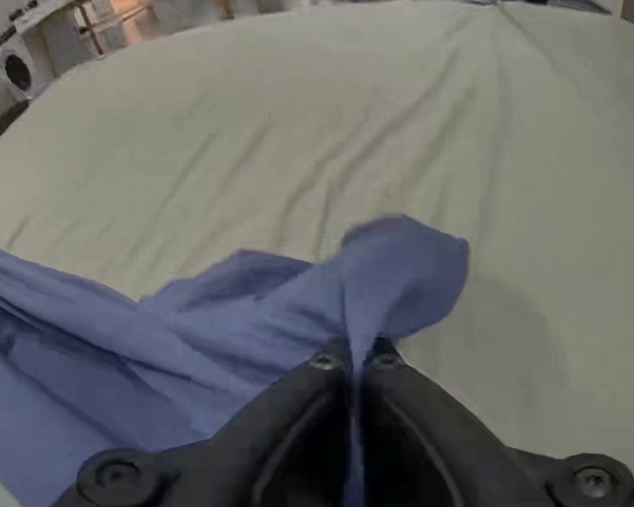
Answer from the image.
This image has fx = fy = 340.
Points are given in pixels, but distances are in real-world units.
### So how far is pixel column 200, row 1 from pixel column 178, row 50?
422.5 centimetres

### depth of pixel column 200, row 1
362.1 centimetres

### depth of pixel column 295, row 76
50.6 centimetres

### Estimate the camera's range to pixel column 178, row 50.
76.4 centimetres

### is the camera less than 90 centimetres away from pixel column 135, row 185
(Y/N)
Y

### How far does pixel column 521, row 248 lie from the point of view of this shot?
25.4 centimetres

